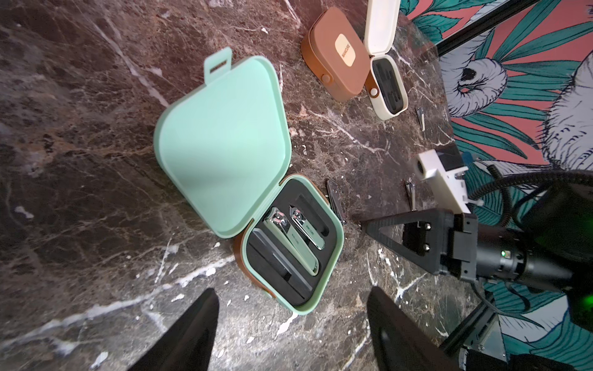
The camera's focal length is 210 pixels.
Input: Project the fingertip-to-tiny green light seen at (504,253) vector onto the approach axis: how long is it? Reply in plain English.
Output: The forward distance from the fingertips along the gripper's pointing direction to the tiny green light seen at (504,253) is 10.2 centimetres.
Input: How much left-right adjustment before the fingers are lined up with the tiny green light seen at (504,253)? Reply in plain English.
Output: The left-right offset of the tiny green light seen at (504,253) with respect to the end effector is 22.7 centimetres to the right.
